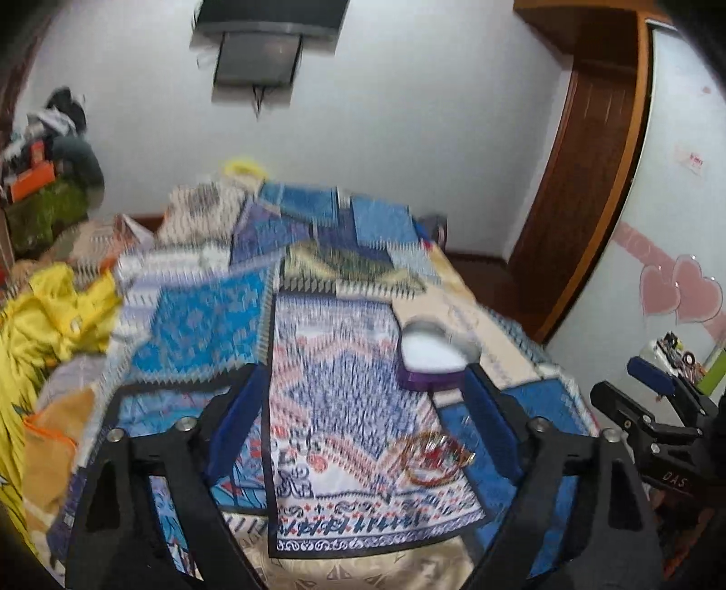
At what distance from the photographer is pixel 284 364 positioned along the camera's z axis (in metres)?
0.272

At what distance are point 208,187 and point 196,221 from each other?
108mm

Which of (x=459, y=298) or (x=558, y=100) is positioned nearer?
(x=459, y=298)

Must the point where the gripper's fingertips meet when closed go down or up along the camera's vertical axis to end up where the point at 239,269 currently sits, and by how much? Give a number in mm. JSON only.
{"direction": "up", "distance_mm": 78}

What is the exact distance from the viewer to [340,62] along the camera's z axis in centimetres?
105.8

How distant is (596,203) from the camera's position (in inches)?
49.86

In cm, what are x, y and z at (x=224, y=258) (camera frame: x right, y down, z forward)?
(-27.6, -6.7, 50.3)

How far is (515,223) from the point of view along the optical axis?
204.0 cm

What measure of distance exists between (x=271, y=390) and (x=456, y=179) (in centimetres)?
178.8

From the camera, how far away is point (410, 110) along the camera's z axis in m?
1.313

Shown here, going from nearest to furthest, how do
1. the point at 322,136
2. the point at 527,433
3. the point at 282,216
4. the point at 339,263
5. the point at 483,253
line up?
the point at 527,433
the point at 339,263
the point at 282,216
the point at 322,136
the point at 483,253

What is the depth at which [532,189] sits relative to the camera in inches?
71.91

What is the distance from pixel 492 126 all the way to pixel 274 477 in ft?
6.637

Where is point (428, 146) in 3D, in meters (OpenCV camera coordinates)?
(0.386, -0.873, 1.473)

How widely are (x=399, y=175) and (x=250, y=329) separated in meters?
1.491

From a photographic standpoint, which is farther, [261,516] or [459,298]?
[459,298]

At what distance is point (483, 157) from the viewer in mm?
1603

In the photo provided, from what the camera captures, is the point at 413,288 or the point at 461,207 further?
the point at 461,207

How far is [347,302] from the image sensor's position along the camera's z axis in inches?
15.63

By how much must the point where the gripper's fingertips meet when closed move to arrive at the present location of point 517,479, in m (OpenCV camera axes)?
(0.042, 0.016, -0.076)

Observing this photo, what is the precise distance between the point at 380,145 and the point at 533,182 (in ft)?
4.338

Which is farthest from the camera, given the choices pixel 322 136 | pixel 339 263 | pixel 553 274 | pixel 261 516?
pixel 553 274

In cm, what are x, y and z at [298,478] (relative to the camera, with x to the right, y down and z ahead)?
(-4.8, 13.7, 16.9)

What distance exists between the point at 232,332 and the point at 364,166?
140.1cm

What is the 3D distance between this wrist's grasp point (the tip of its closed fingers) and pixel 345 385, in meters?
0.165

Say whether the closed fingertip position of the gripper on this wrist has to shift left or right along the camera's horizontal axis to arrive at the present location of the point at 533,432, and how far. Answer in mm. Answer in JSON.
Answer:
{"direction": "right", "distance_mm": 50}

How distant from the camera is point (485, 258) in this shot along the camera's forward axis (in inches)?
85.73
